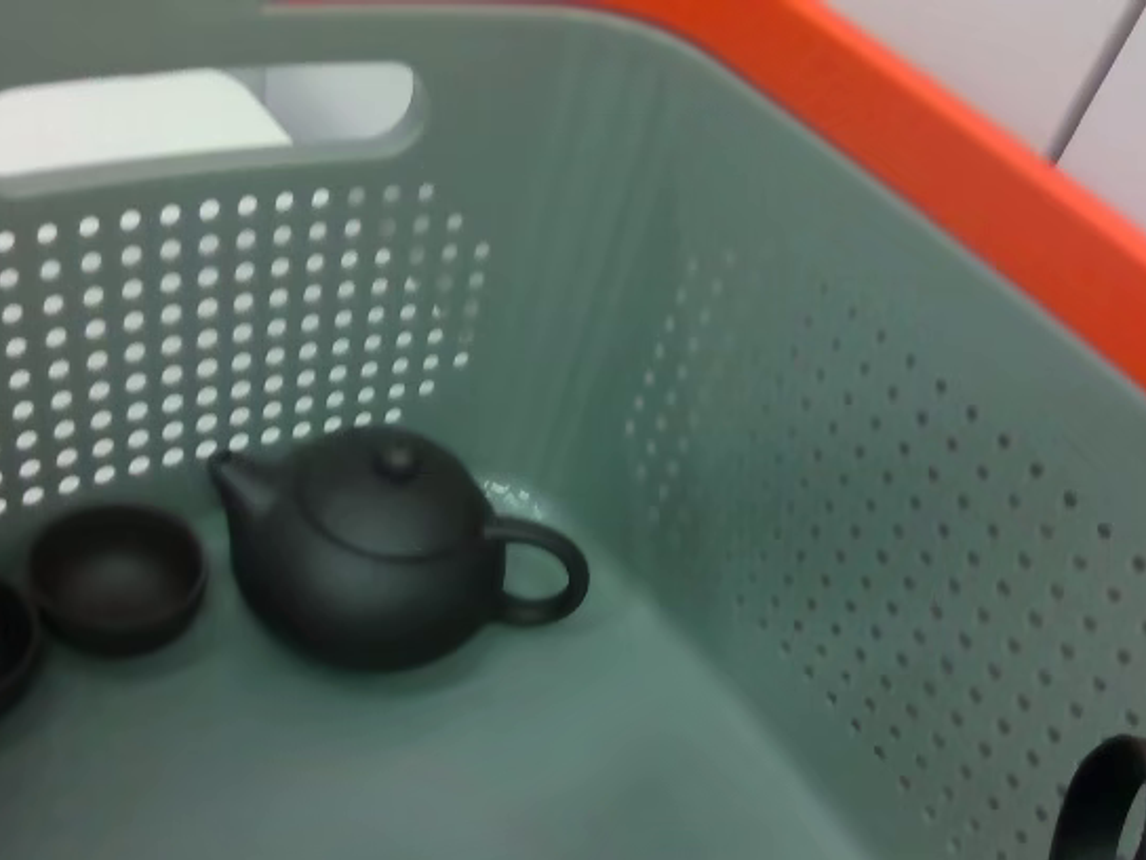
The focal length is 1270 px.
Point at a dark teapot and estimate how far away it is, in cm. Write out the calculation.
Location: (367, 538)
Edge pixels: (234, 574), (526, 522)
Size in pixels = √((526 − 234)² + (574 − 522)²) = 297 px
Physical size ≈ 8.5 cm
Depth = focal length × physical size ÷ size in pixels = 1270 × 8.5 ÷ 297 = 36.3 cm
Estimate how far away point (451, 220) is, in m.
0.362
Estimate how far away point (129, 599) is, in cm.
36.3
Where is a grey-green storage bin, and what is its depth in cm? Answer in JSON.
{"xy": [883, 517], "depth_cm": 32.7}
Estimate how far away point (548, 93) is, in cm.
33.9
